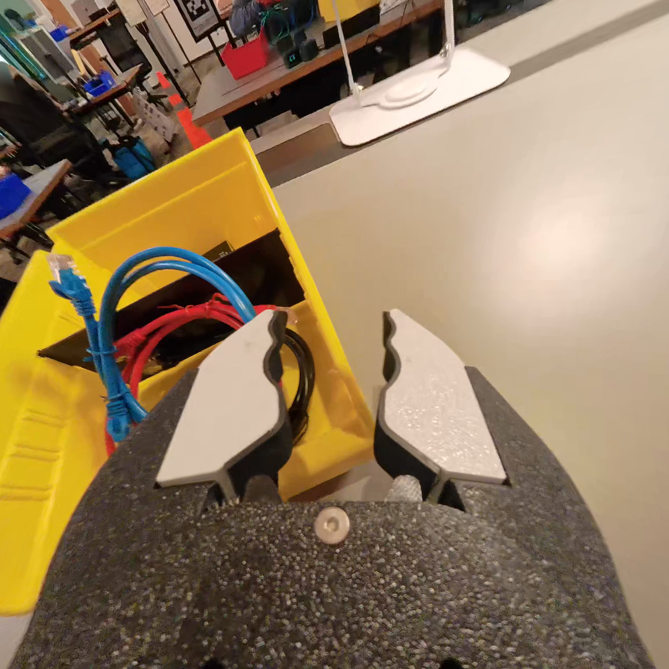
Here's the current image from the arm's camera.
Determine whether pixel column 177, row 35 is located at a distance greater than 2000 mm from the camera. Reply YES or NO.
YES
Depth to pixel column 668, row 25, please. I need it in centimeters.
~31 cm
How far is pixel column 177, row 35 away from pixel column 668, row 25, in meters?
~6.30 m
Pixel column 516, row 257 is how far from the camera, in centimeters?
~22 cm
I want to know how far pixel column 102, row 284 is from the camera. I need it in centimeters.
~29 cm
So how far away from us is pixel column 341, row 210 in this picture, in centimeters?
~32 cm
